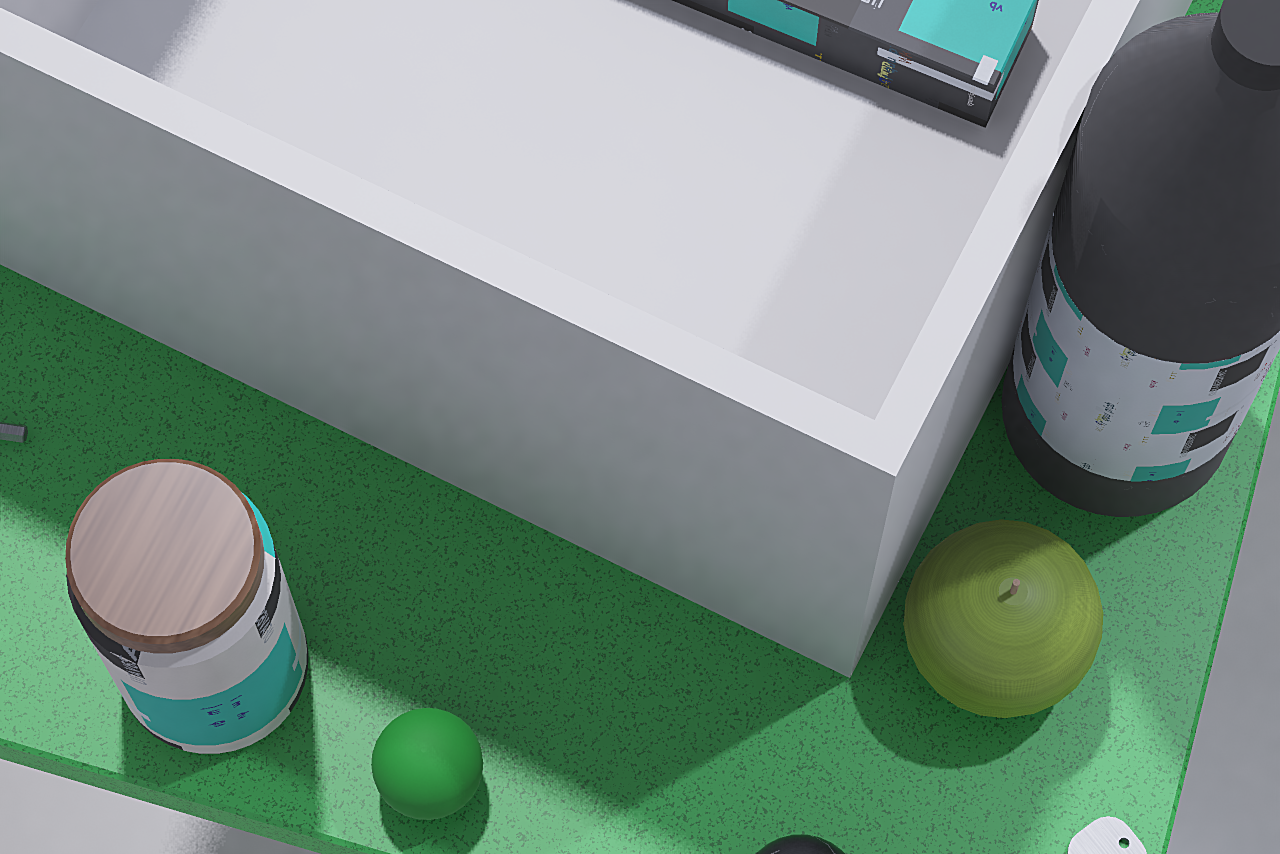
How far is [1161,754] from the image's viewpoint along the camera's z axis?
1.139 metres

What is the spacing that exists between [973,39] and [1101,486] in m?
0.183

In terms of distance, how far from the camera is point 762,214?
3.973ft

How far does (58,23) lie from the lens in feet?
3.991

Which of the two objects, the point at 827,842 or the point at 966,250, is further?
the point at 827,842

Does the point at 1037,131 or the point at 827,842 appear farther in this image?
the point at 827,842

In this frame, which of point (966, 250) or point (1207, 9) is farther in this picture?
point (1207, 9)

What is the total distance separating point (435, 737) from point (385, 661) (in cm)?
5.9

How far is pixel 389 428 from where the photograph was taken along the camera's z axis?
1.151 metres

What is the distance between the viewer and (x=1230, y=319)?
39.02 inches

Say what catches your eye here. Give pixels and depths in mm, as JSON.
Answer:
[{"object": "ball", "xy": [427, 763], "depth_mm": 1097}]

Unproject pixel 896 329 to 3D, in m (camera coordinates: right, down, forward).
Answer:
(0.098, -0.037, 1.194)

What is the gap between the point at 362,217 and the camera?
3.191 feet

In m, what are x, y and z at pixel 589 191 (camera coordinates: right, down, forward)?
(-0.020, -0.091, 1.214)

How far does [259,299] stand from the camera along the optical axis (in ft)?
3.574

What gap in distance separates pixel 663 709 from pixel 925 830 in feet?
0.343

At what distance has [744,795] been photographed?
3.718 ft

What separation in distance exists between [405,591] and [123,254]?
162mm
